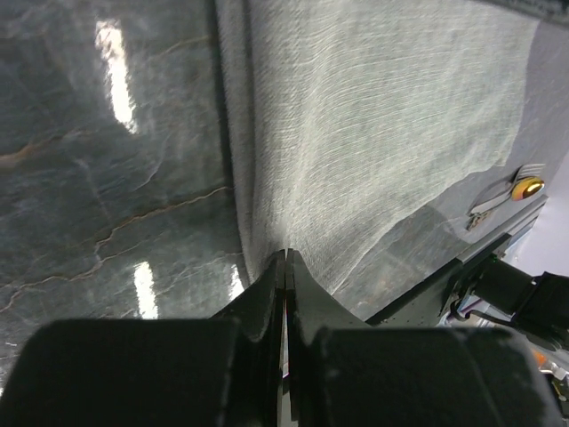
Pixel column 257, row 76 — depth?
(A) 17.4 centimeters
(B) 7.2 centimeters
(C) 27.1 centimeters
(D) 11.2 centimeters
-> D
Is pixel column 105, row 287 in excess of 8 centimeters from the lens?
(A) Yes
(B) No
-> A
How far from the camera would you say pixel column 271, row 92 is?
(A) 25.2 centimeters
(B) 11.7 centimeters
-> B
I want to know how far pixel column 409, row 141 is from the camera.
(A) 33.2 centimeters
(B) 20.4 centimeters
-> B
